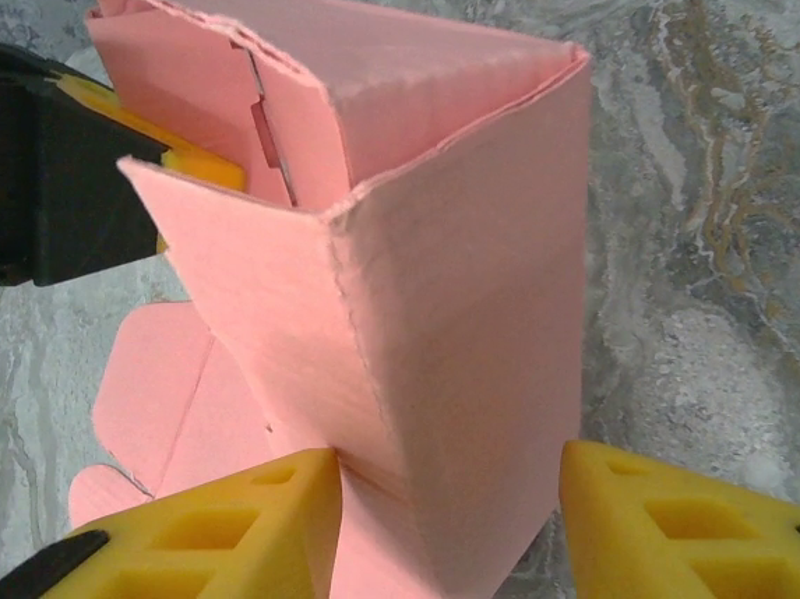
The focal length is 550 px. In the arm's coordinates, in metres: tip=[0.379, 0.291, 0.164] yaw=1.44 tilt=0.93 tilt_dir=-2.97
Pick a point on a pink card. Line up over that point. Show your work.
Pink card: at (388, 320)
Going straight down, the gripper lands at: (450, 470)
Error right in the picture ≈ 0.004 m
Error up in the picture ≈ 0.017 m
Picture right, in the arm's axes = (cos(yaw), sin(yaw)) = (cos(1.44), sin(1.44)) = (0.130, 0.991)
Picture up, in the arm's axes = (-sin(yaw), cos(yaw)) = (-0.991, 0.130)
Move = error right × picture right + error up × picture up = 0.004 × (0.130, 0.991) + 0.017 × (-0.991, 0.130) = (-0.016, 0.006) m
Goal = tip + move = (0.379, 0.291) + (-0.016, 0.006) = (0.363, 0.297) m
Length of the move = √((-0.016)² + 0.006²) = 0.017 m
Already lined up (within 0.02 m)? 0.017 < 0.02, so yes
